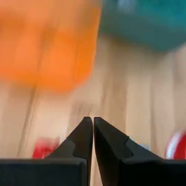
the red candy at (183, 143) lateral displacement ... 5.8 inches right.
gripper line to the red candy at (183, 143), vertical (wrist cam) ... 3.9 inches down.
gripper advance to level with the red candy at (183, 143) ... 4.4 inches.
